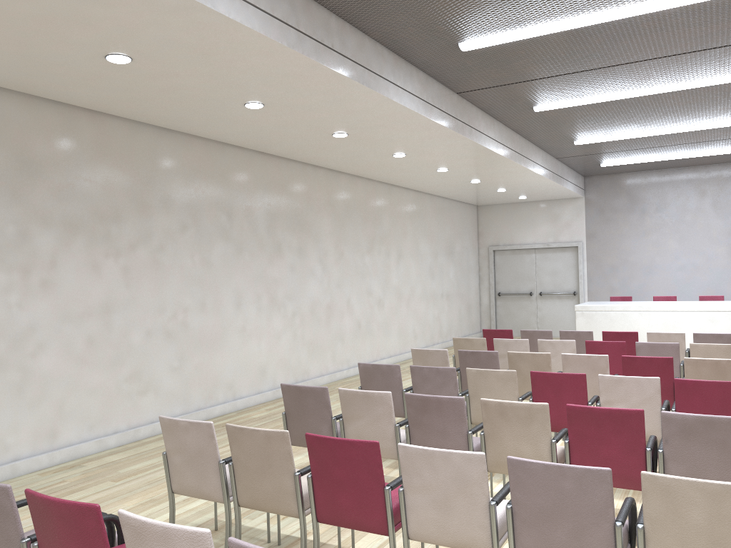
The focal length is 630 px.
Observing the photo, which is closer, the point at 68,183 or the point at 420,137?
the point at 68,183

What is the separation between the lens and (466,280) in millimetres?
16062

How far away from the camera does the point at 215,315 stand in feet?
26.5

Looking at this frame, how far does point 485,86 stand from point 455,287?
8.05 m

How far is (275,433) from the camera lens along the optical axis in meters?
3.47

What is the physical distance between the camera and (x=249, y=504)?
3684 millimetres

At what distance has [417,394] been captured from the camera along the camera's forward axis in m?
4.39

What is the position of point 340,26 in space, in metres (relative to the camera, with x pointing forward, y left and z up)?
(5.58, 0.22, 2.19)

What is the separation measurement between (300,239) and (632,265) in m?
9.06

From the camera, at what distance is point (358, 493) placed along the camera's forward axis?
129 inches

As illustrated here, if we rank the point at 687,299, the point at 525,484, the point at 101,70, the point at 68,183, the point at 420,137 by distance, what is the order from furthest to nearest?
the point at 687,299
the point at 420,137
the point at 68,183
the point at 101,70
the point at 525,484

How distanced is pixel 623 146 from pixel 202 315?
8.45 metres

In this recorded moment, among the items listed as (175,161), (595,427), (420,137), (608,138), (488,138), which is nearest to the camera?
(595,427)

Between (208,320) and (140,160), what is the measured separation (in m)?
2.12

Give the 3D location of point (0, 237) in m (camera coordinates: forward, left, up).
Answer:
(5.68, 3.27, 0.33)

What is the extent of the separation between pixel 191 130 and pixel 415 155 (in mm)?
3416

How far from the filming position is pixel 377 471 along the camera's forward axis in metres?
3.21

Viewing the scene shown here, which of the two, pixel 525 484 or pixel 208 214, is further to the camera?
pixel 208 214

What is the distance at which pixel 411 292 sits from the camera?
13194 millimetres

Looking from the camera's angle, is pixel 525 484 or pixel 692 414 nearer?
pixel 525 484

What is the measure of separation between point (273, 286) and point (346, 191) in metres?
2.65

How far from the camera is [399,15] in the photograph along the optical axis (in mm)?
5560

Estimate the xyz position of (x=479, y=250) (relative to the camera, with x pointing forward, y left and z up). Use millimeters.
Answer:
(16904, -3040, 654)
